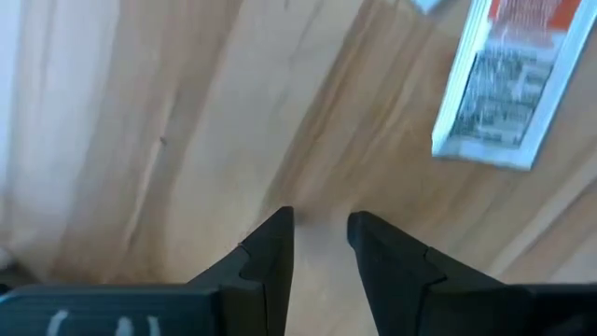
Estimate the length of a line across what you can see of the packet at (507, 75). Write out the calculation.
Physical size: about 3.0 cm
Endpoints: (454, 59), (562, 92)
Apparent size = sqrt((562 - 454)^2 + (92 - 59)^2) = 113 px
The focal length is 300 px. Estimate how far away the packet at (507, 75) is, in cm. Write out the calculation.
Depth = focal length * physical size / apparent size = 300 * 3.0 / 113 = 8.0 cm
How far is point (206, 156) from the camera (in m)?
0.104
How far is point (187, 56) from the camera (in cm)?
9.4
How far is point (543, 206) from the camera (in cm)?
9.0
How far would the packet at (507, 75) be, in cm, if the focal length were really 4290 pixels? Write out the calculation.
Depth = focal length * physical size / apparent size = 4290 * 3.0 / 113 = 113.9 cm
